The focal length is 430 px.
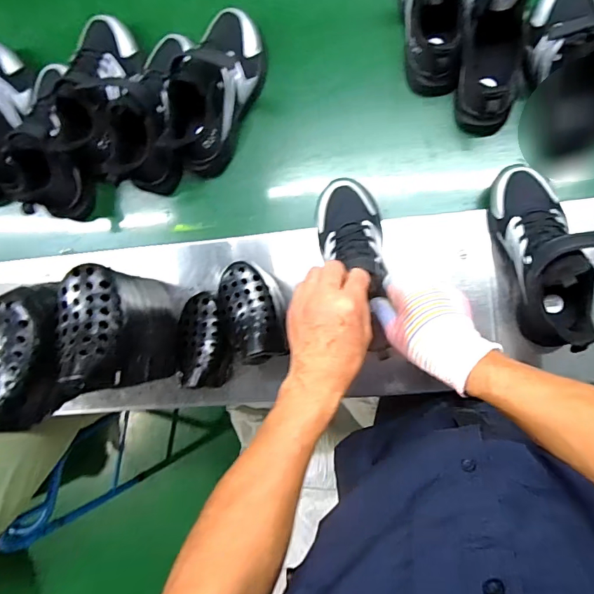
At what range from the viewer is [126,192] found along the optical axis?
0.692 m

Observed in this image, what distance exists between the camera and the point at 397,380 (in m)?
0.687

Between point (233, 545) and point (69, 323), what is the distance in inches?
11.25

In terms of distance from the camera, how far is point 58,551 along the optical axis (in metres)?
1.672

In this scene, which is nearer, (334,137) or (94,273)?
(94,273)

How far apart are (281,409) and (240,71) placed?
17.74 inches

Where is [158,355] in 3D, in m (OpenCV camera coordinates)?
(-0.178, 0.075, 0.586)

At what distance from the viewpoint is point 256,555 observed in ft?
1.137

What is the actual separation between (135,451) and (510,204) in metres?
1.453

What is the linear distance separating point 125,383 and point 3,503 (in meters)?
0.596

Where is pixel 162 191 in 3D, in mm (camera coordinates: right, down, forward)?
(-198, -161, 660)

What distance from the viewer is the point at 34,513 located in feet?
3.842

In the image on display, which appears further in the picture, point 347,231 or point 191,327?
point 191,327

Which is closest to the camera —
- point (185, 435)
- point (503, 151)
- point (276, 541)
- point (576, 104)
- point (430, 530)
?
point (430, 530)

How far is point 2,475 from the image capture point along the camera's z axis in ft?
2.829

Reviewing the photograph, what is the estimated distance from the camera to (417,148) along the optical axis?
574 mm

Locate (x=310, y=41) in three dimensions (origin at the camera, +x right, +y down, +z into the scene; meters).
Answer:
(0.022, -0.367, 0.599)

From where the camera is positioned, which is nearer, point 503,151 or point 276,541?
point 276,541

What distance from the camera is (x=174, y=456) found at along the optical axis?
146.4 cm

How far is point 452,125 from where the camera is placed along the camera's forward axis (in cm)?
56.3

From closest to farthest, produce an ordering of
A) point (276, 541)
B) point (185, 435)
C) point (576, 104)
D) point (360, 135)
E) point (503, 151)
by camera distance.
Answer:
point (276, 541), point (576, 104), point (503, 151), point (360, 135), point (185, 435)

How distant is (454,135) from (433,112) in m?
0.044

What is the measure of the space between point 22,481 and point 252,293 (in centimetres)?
69.9
